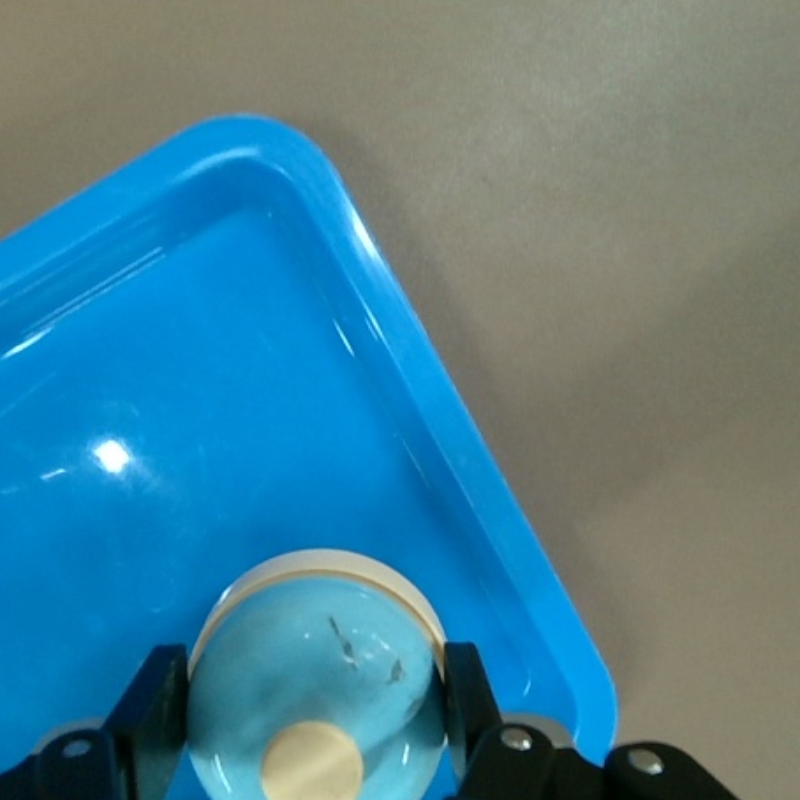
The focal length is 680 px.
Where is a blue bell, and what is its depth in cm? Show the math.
Location: (314, 707)
Opposite edges: (189, 697), (443, 697)
Size in the image = 443 - 189 = 254 px
Real size ~ 5.1 cm
Depth = focal length * real size / size in the image = 680 * 5.1 / 254 = 13.7 cm
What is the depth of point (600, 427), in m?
0.252
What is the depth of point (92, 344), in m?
0.253
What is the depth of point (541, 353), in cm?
25.0
